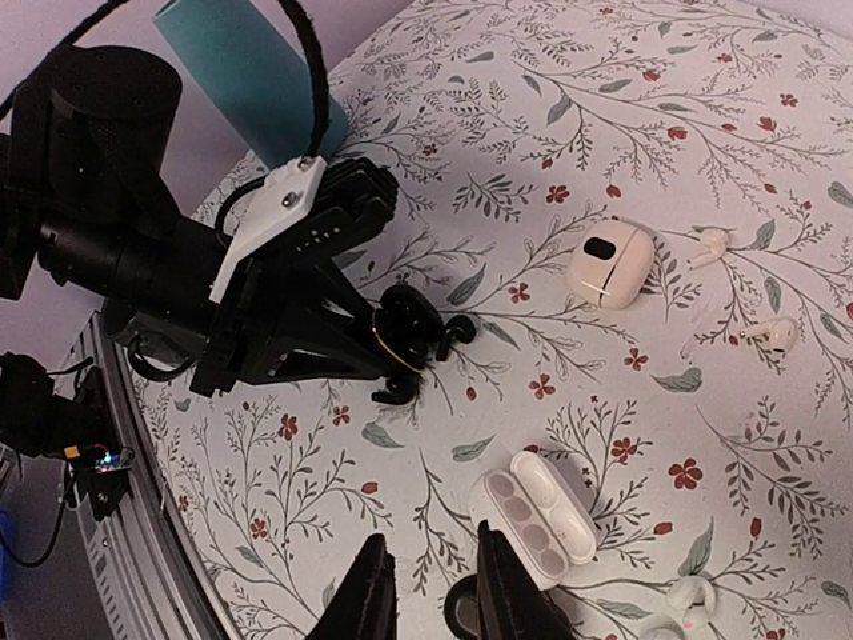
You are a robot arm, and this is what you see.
For the fingers to point straight at the charging case @ column 611, row 263, how much horizontal and vertical travel is needed? A rough figure will do. Say it as you would aloud.

Right ten centimetres / up one centimetre

In the tool frame, what's the up/down move from the current aim to the white stemmed earbud @ column 715, row 239? A rough figure will do. Say it as you would aloud.

Up three centimetres

Forward distance along the gripper's axis, fingertips to the white stemmed earbud @ column 715, row 239? A rough figure will do. Say it as you would aloud.

Sixteen centimetres

how far is the charging case @ column 611, row 263 in front of gripper along the direction its pointing
A rough figure will do. Say it as you would aloud.

Sixteen centimetres

Is the tool tip left of the white stemmed earbud @ column 715, row 239?

Yes

